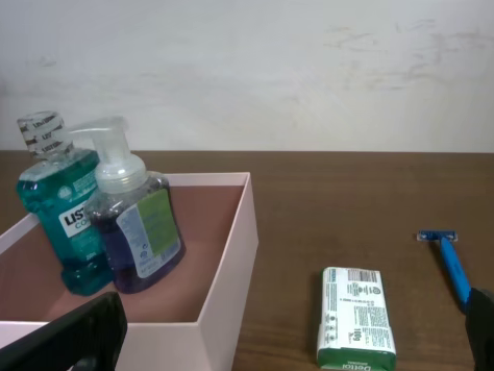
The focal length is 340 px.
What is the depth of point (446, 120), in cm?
57.4
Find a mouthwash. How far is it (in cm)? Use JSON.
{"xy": [56, 186], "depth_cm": 28.1}
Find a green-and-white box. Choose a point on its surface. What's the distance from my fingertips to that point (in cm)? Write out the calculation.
Where the fingertips would meet: pixel (286, 310), depth ≈ 9.5 cm
Green-and-white box: pixel (355, 339), depth ≈ 24.8 cm
Forward = object depth - fingertip depth = 24.8 - 9.5 = 15.3 cm
Right of the fingertips ≈ 5.1 cm
Down from the fingertips ≈ 7.8 cm
Distance = sqrt(forward^2 + right^2 + down^2) = sqrt(15.3^2 + 5.1^2 + 7.8^2) = 17.9 cm
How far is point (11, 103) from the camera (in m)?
0.665
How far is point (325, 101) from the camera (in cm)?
58.5
